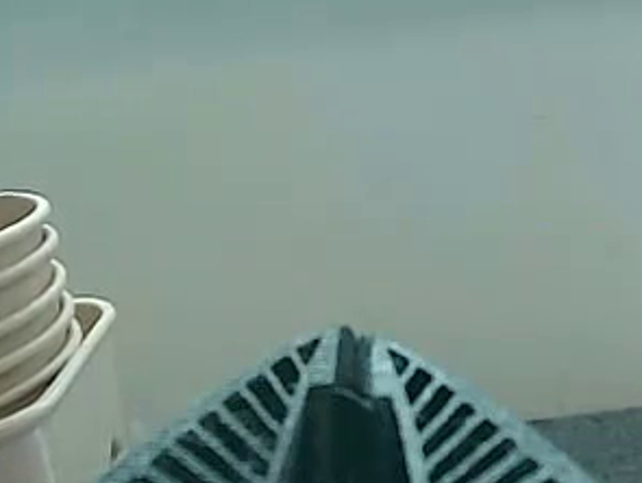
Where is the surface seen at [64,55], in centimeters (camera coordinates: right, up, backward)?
(-12.0, 8.8, -47.0)

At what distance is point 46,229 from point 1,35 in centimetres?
27.9

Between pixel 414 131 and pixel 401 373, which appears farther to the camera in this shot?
pixel 414 131

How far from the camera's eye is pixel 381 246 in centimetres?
49.1

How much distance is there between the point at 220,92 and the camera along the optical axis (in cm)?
47.2

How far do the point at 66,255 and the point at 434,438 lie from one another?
0.412 meters

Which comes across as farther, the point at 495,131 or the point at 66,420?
the point at 495,131

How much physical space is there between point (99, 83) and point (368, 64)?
12.8 cm

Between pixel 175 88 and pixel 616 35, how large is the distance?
21.3 centimetres

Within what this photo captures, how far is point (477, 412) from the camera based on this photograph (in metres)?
0.112

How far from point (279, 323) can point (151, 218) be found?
0.082 metres

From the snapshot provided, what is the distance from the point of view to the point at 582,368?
19.82 inches

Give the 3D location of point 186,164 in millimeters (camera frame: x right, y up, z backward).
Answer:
(-65, 38, -484)

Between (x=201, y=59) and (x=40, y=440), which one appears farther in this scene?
(x=201, y=59)

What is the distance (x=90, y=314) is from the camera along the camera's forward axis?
9.77 inches

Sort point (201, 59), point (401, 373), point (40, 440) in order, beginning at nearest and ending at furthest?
point (401, 373), point (40, 440), point (201, 59)

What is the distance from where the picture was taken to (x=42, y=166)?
48.8 cm

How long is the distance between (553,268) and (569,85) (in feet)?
0.306

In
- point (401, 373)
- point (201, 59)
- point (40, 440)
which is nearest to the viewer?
point (401, 373)

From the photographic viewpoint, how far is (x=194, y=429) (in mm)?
115

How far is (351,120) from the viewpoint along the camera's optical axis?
0.473 metres

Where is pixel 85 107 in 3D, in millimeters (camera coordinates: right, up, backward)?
(-111, 64, -478)

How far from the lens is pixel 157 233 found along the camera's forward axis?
49.5 centimetres
